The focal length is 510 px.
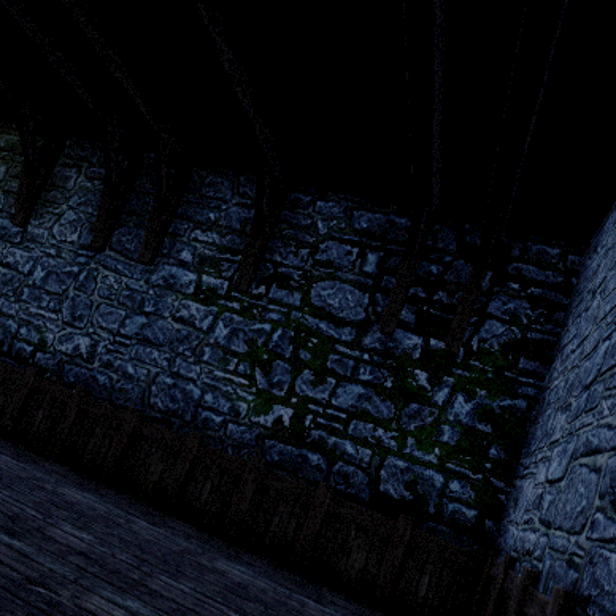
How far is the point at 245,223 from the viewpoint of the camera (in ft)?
26.3

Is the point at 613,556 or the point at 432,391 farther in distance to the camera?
the point at 432,391

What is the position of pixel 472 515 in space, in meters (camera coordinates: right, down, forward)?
(1.97, 2.48, 5.78)

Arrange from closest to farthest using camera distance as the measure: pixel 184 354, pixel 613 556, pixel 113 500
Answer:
pixel 613 556 < pixel 113 500 < pixel 184 354

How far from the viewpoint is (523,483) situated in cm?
511

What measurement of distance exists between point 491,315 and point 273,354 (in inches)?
116

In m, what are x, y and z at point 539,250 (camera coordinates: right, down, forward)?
(3.01, -0.72, 6.82)

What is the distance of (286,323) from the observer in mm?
7251

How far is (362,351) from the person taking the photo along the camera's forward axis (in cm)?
684

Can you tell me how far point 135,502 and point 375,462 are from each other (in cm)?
308

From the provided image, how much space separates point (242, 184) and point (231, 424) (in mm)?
3764

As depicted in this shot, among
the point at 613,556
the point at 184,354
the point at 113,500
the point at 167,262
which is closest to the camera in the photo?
the point at 613,556

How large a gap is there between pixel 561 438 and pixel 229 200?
19.5ft

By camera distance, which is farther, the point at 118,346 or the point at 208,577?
the point at 118,346

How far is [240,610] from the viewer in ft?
12.0

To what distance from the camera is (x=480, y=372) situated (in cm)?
640

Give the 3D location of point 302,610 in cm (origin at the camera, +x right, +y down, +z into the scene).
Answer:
(-5, 272, 422)

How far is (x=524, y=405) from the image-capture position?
6.12 meters

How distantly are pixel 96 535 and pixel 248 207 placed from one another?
5329 mm

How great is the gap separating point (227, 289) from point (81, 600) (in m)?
5.23

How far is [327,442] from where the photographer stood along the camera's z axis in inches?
256

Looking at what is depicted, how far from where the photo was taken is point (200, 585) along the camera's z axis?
3.91 metres

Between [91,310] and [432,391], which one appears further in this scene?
[91,310]
